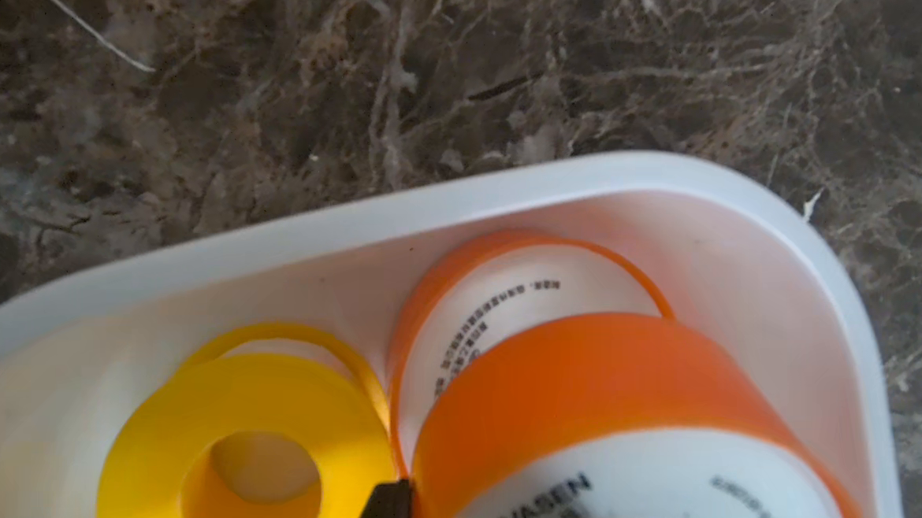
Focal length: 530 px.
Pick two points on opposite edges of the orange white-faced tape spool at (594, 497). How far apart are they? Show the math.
Physical size ≈ 6.2 cm
Edges: (415, 497), (848, 497)
Apparent size = 848 - 415 = 433 px
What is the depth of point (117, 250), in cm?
12.6
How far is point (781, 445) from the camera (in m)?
0.070
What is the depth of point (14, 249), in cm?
12.1
